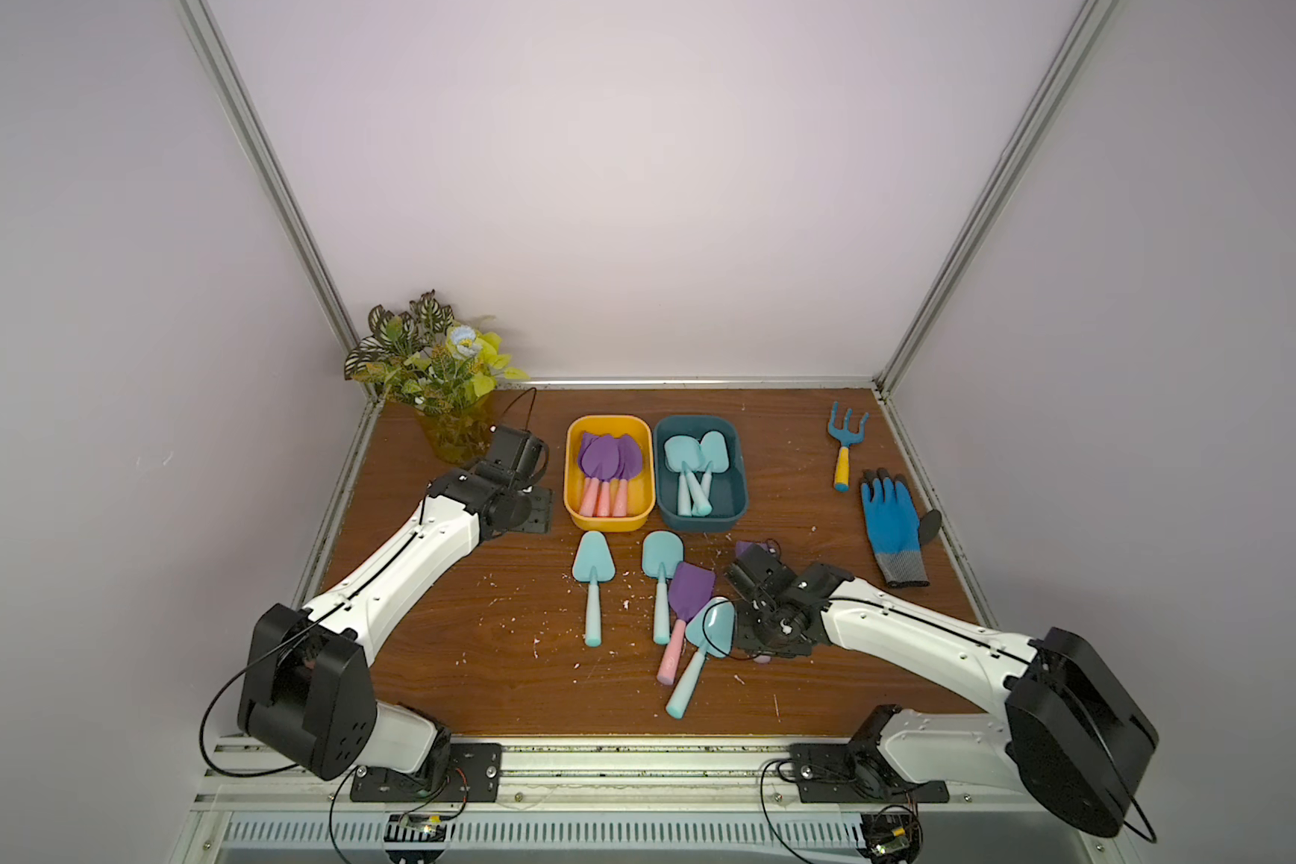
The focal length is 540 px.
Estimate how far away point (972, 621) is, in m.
0.894
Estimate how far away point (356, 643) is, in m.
0.436
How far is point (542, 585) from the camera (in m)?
0.934
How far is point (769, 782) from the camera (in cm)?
74.8
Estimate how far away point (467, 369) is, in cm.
91.8
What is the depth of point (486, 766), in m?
0.755
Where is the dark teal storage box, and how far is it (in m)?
(730, 496), 1.027 m
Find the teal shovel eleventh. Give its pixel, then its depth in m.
(713, 445), 1.089 m
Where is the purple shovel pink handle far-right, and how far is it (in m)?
(627, 453), 1.090 m
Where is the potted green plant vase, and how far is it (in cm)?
(450, 373), 99.0 cm
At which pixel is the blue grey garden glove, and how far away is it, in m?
(899, 532), 0.979 m
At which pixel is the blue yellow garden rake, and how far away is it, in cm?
(845, 436), 112.7 cm
